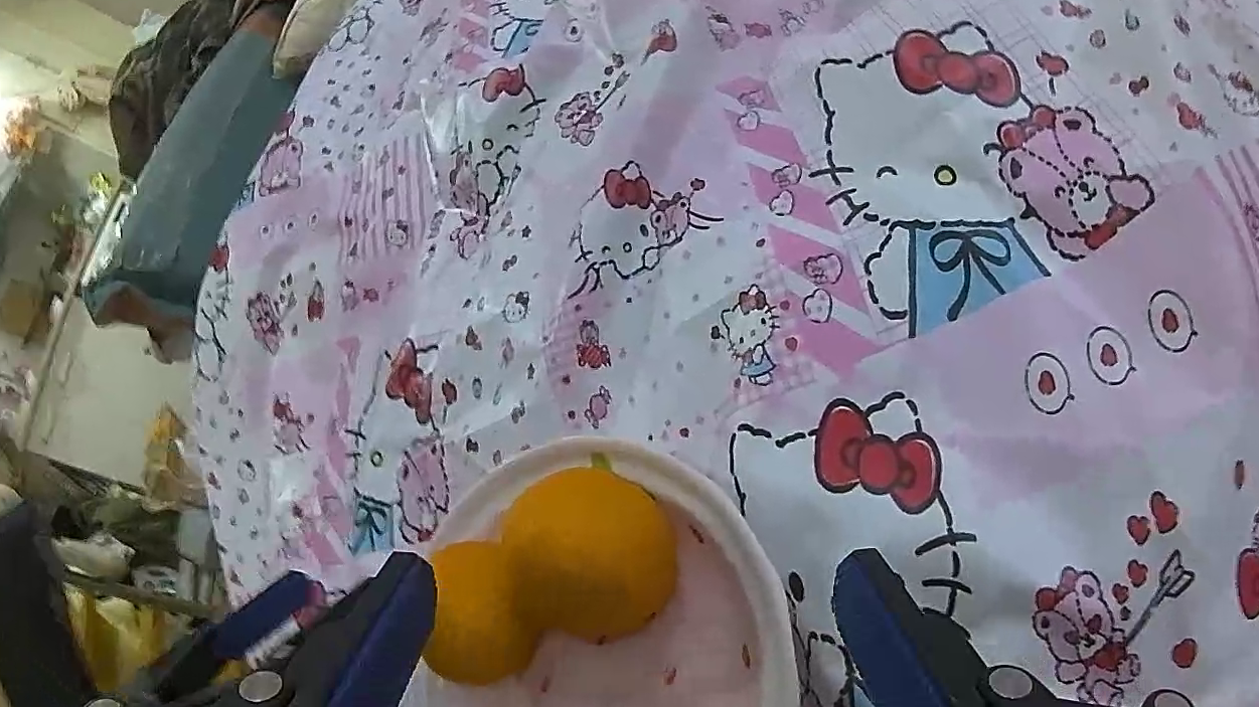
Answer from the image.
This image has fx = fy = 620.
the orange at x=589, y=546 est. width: 5.9 cm
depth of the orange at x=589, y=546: 19.8 cm
